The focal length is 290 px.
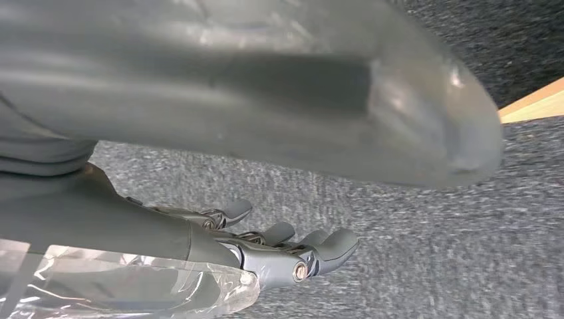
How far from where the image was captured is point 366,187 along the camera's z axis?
1.733 ft
